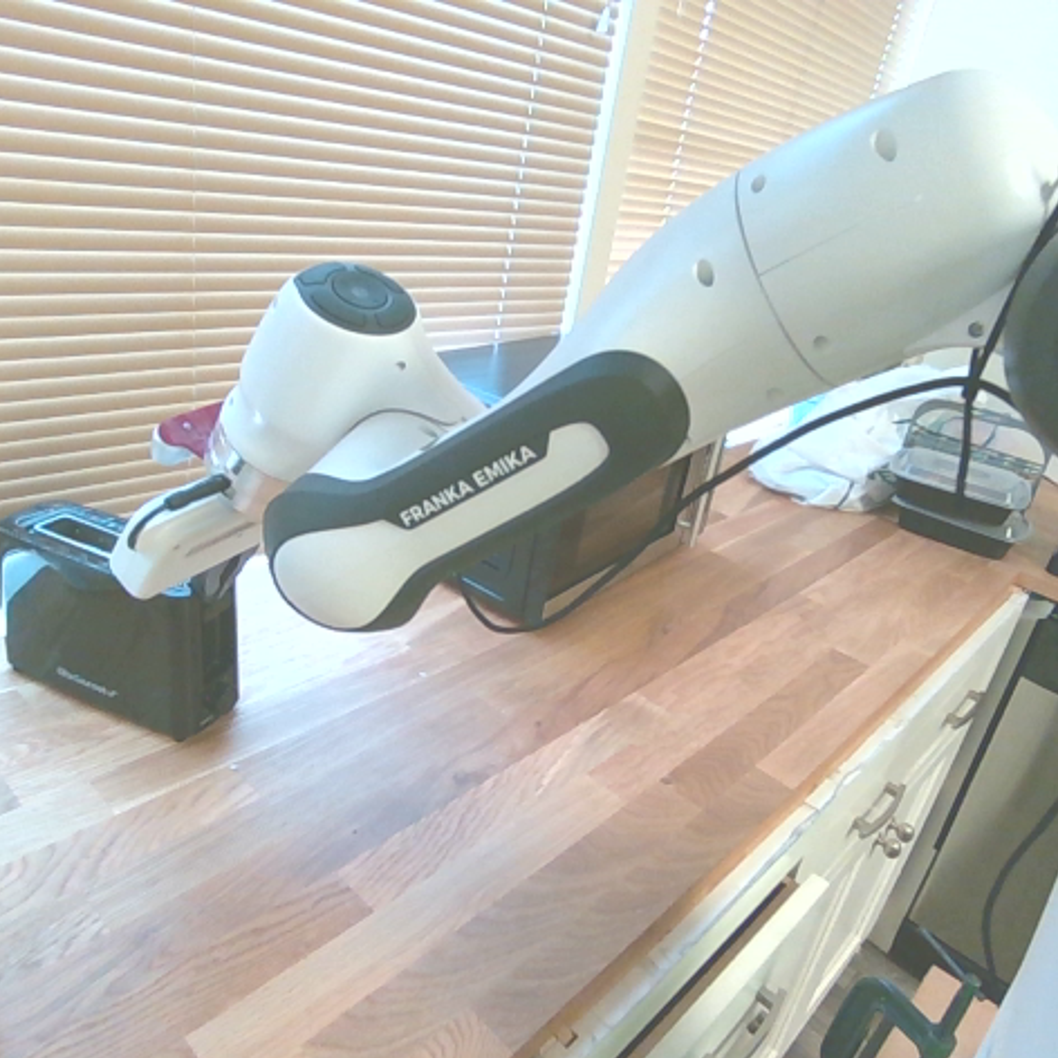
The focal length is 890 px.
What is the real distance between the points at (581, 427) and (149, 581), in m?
0.345
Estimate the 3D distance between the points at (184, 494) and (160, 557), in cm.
4.4
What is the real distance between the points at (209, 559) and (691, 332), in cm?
40.1
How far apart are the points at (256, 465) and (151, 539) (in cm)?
8.4
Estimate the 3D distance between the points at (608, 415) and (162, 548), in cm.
32.7
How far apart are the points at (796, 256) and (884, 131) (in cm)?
5.4
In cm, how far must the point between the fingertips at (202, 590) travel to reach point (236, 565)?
5.3
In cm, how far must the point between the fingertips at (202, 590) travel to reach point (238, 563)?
5.6
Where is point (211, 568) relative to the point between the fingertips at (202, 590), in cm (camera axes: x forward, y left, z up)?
-6.0, -2.8, 2.1
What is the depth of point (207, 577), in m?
0.701
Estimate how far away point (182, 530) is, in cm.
57.2
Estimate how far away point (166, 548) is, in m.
0.570
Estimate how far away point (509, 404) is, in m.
0.413
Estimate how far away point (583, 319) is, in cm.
41.4
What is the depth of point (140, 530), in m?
0.556
